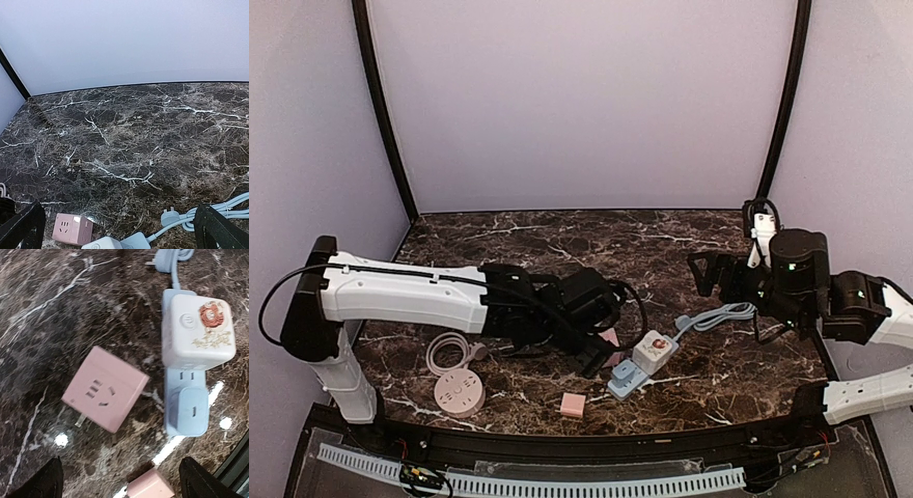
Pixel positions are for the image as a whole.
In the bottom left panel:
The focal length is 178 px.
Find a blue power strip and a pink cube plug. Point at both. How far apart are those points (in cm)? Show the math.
Blue power strip: at (186, 415), depth ~ 13.7 cm
Pink cube plug: at (104, 389), depth ~ 15.5 cm
Difference in the image plane ~ 7.1 cm
Depth difference = 15.5 - 13.7 = 1.8 cm
Total distance = sqrt(difference in the image plane**2 + depth difference**2) = sqrt(7.1**2 + 1.8**2) = 7.3 cm
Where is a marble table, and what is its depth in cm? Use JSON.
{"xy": [20, 327], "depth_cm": 23.5}
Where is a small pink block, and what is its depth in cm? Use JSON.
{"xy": [149, 488], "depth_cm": 16.9}
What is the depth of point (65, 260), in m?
0.247
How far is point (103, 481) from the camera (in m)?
0.199
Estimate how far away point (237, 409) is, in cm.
19.8
